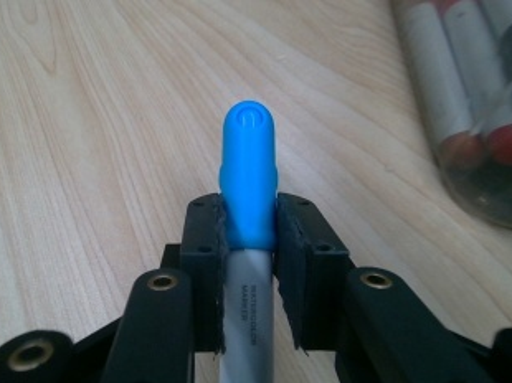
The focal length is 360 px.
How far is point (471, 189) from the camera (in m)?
0.13
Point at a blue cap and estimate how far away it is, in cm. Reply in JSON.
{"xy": [246, 170], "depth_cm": 10.3}
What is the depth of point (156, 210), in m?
0.14
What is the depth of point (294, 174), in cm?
15.0
